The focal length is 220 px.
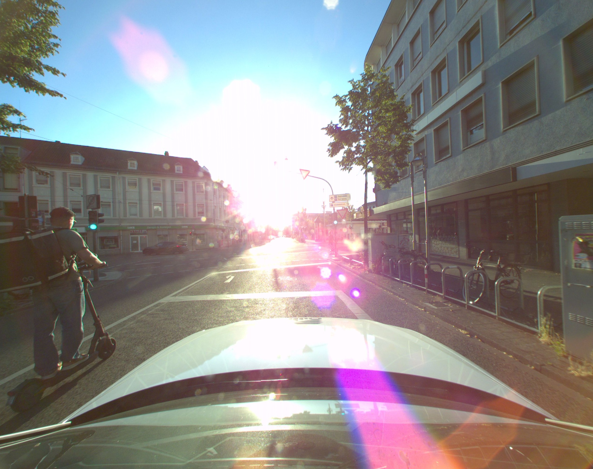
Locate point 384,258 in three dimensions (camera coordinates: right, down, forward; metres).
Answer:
(3.13, 0.92, 8.32)

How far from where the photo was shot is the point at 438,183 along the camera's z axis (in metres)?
11.6

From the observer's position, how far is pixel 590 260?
2.38 meters

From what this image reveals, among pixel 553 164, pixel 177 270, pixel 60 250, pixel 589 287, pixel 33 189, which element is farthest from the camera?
pixel 33 189

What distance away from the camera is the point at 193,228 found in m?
32.5

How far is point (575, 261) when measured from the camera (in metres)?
2.50

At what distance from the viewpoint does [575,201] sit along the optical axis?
646cm

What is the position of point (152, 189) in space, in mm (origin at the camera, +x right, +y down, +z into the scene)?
(-21578, -6342, 32345)

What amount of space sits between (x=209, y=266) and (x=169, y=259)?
8.14 m

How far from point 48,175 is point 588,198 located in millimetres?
16962

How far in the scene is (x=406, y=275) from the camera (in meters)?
7.72

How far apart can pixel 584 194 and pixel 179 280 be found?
13.5 meters

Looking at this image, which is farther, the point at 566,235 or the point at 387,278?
the point at 387,278

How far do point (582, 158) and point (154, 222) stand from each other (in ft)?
127

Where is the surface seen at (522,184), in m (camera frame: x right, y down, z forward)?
(6.93, -1.51, 6.92)

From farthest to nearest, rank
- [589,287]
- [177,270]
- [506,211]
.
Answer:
1. [506,211]
2. [177,270]
3. [589,287]

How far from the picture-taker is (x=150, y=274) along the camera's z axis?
1084 centimetres

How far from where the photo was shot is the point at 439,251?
39.0 ft

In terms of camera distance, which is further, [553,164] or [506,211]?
[506,211]

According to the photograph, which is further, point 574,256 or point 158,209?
point 158,209

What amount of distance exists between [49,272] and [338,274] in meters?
7.72

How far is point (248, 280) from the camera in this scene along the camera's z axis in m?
7.88

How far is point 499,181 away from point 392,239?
356 centimetres
